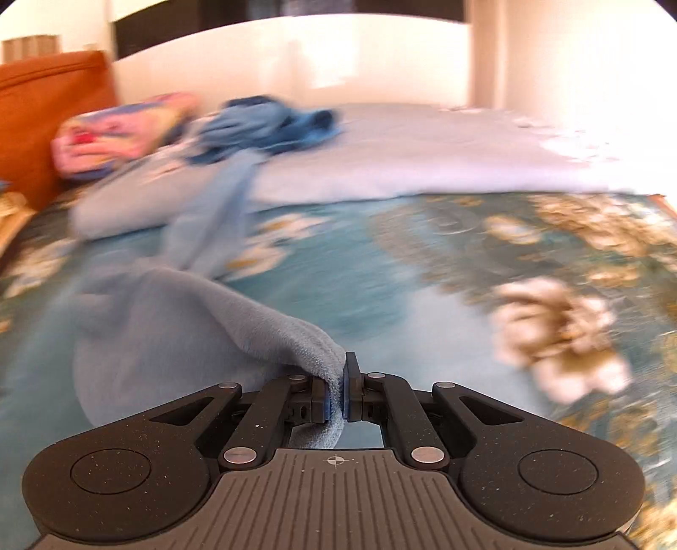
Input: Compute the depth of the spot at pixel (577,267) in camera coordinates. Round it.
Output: 12 in.
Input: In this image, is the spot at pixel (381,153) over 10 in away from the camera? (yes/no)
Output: Yes.
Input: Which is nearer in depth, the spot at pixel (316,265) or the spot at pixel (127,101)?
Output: The spot at pixel (316,265).
